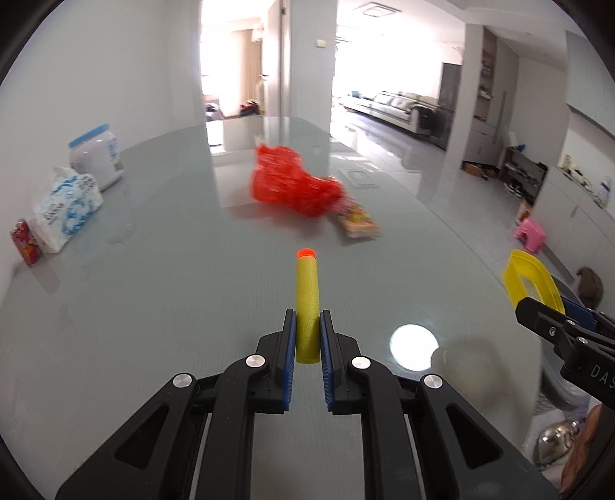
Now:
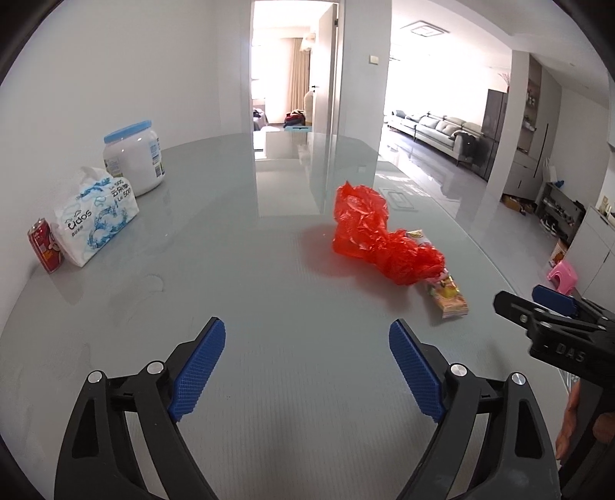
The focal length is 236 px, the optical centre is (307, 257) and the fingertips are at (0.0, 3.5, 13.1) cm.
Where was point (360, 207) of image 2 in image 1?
[273, 160]
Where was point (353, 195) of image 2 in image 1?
[268, 153]
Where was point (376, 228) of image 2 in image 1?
[288, 175]
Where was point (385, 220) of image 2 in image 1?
[297, 169]
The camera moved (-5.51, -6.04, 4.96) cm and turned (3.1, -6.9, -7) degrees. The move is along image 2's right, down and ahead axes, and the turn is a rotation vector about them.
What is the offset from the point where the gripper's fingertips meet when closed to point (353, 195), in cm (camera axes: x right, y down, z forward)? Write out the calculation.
Match in image 1: (268, 153)
Lens distortion: too large to triangulate
Depth ≈ 27.8 cm
Right of the camera ≈ 5.6 cm
Down from the camera ≈ -7.6 cm
From the fingertips = (right, down, depth) - fingertips = (5.6, -7.6, 27.8) - (0.0, 3.5, 13.1) = (5.6, -11.1, 14.7) cm
If I closed now, would that point be between the fingertips? no
